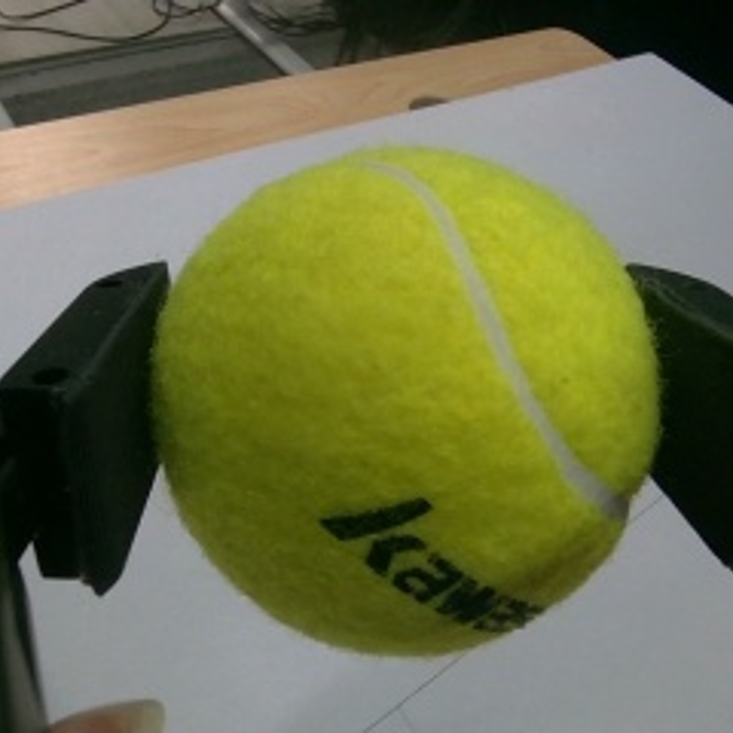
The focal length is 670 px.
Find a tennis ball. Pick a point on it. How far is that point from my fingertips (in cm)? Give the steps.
Where the fingertips would meet: at (380, 337), depth ≈ 10.8 cm
Tennis ball: at (407, 358), depth ≈ 7.2 cm
Forward = object depth - fingertip depth = 7.2 - 10.8 = -3.6 cm
Right of the fingertips ≈ 0.1 cm
Down from the fingertips ≈ 0.4 cm
Distance = sqrt(forward^2 + right^2 + down^2) = sqrt((-3.6)^2 + 0.1^2 + 0.4^2) = 3.6 cm
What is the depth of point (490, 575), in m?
0.077
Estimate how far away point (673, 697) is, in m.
0.243
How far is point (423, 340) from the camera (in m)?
0.072
